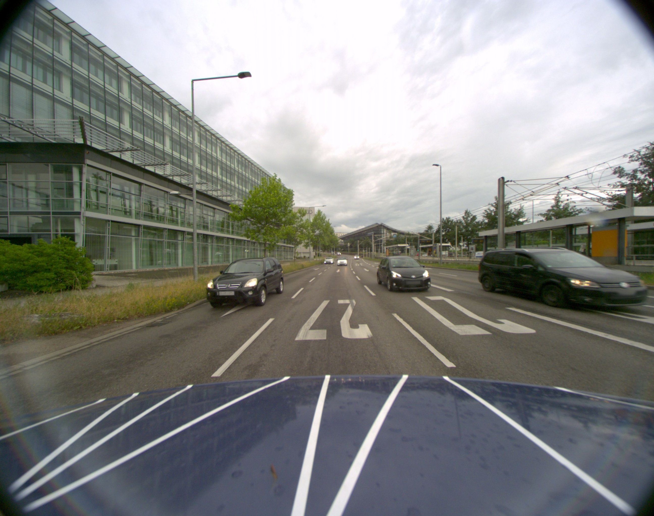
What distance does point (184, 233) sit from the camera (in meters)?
24.9

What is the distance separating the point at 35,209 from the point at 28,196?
3.77 feet

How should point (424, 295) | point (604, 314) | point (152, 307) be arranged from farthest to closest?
point (424, 295) → point (152, 307) → point (604, 314)

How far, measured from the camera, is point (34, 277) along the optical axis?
383 inches

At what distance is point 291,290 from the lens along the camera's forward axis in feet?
39.9

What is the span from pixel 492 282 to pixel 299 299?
7.43 m

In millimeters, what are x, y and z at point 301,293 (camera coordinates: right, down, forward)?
(-1267, 1572, 10966)

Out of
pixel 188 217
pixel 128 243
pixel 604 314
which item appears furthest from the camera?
pixel 188 217

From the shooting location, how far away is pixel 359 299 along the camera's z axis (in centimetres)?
887

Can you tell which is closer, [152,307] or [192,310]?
[152,307]

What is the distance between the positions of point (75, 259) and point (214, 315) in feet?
29.0

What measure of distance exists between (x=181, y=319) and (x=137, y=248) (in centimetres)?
1800

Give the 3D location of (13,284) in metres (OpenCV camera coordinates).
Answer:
(-13.36, 1.00, 9.74)

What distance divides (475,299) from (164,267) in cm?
2582

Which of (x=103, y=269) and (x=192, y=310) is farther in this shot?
(x=103, y=269)

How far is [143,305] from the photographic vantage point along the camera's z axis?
7277 millimetres

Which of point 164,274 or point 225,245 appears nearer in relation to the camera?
point 164,274

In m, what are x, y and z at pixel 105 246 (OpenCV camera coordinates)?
(-16.76, -1.03, 17.28)

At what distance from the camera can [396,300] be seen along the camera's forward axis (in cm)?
846

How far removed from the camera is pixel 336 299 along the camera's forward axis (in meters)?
9.15

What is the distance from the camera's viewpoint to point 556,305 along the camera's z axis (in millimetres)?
6734

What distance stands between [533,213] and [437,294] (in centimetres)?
4840

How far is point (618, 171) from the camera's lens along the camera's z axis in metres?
28.6
